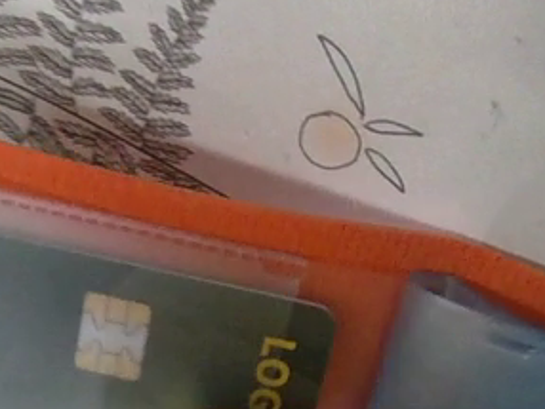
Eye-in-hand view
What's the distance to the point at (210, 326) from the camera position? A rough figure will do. 91mm
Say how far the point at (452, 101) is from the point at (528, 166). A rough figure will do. 12mm
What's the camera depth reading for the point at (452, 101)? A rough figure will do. 93mm
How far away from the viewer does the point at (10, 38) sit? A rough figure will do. 118mm
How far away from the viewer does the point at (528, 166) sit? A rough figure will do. 91mm
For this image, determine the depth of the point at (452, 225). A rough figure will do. 96mm
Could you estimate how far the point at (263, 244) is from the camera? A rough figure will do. 90mm
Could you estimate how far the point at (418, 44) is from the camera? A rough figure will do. 93mm
